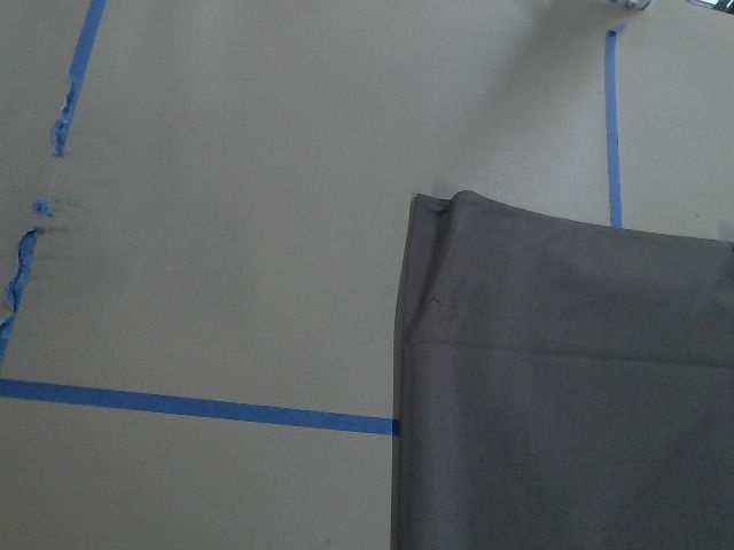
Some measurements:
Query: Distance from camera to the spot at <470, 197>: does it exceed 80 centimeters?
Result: no
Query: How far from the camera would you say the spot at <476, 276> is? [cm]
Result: 37.2 centimeters
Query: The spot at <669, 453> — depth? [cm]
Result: 36.7 centimeters
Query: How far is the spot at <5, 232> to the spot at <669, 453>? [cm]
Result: 45.5 centimeters
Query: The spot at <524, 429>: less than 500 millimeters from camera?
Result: yes
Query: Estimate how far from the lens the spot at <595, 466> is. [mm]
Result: 354 millimeters
